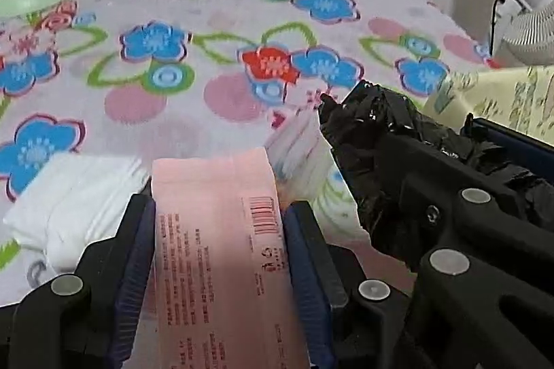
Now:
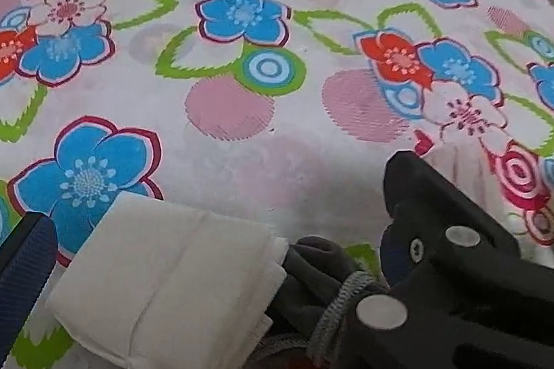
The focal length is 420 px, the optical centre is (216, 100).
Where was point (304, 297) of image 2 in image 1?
moved
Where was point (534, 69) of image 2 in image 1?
[403, 63]
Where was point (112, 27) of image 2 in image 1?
[58, 55]
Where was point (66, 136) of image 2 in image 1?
[23, 127]
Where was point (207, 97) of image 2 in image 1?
[120, 98]
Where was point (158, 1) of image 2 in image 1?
[93, 35]
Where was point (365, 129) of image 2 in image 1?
[233, 113]
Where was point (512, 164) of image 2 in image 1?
hidden
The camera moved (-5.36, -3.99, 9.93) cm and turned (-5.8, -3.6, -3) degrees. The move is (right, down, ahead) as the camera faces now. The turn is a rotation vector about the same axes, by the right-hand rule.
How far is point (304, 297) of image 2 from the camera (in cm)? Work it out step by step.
Match in image 1: it moved, so can't triangulate
Depth ≈ 14.0 cm
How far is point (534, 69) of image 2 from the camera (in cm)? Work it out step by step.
Match in image 1: (403, 63)
Lens distortion: too large to triangulate
Depth ≈ 28.4 cm
